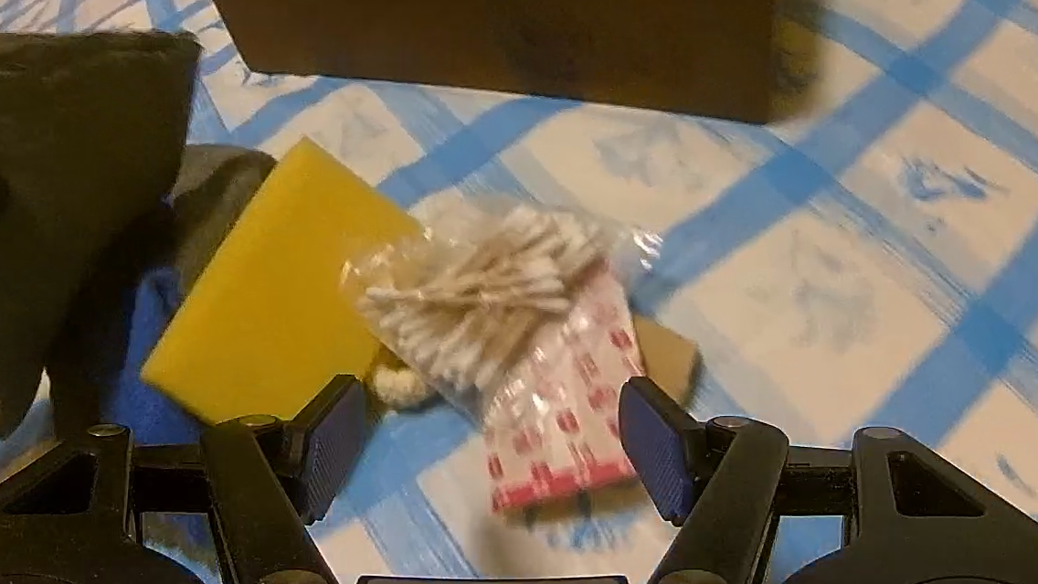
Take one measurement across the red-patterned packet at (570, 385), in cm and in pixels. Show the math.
True size ≈ 4.4 cm
Endpoints: (495, 395), (627, 378)
Size in pixels = √((627 − 495)² + (395 − 378)²) = 133 px
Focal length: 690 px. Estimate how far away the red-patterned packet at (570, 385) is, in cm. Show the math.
Distance = focal length × true size ÷ size in pixels = 690 × 4.4 ÷ 133 = 22.8 cm
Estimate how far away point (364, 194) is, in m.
0.26
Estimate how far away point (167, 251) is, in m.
0.29
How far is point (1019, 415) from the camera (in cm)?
19.2
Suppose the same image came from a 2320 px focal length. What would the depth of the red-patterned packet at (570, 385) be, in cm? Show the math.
Distance = focal length × true size ÷ size in pixels = 2320 × 4.4 ÷ 133 = 76.8 cm
